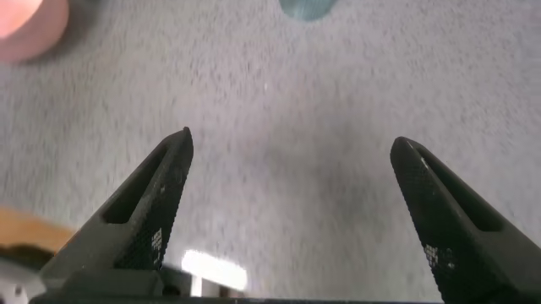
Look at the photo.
* **the surface at (32, 86) depth estimate:** 32.6 cm
* **the surface at (95, 97) camera depth:** 32.5 cm
* **Euclidean the surface at (481, 101)–the surface at (492, 171):** 8.6 cm
* **range to the surface at (474, 60):** 34.6 cm
* **Euclidean the surface at (376, 81)–the surface at (474, 60):** 13.3 cm
* **camera-to-surface at (45, 154) distance:** 31.1 cm
* **depth reading for the surface at (481, 101):** 33.5 cm
